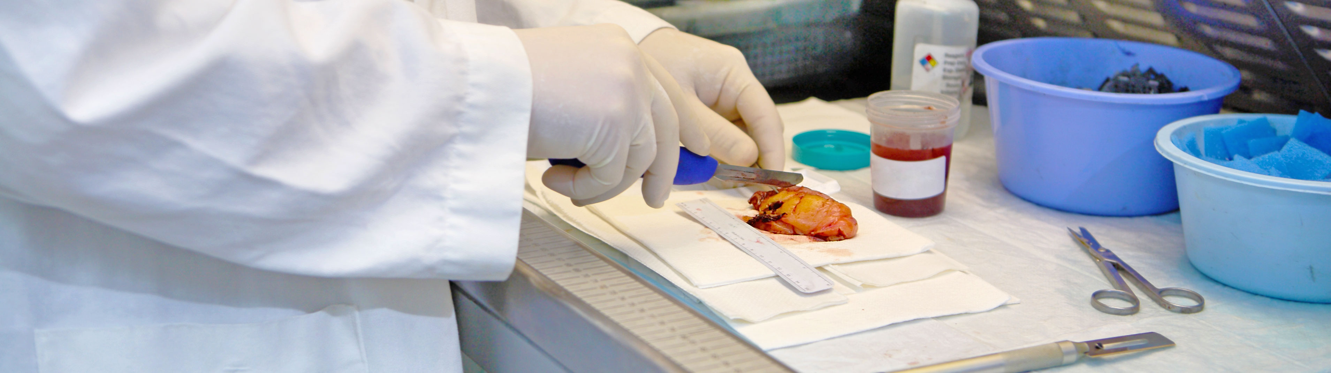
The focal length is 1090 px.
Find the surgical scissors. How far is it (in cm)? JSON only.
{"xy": [1121, 285], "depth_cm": 79.3}
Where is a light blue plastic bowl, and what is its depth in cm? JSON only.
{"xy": [1092, 123], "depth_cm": 90.7}
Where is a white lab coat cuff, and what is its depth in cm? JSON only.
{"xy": [486, 156], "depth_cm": 66.6}
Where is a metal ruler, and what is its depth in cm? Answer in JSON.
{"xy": [758, 245], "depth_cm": 83.2}
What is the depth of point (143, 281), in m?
0.691
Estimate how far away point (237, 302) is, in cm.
70.6
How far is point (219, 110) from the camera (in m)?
0.596
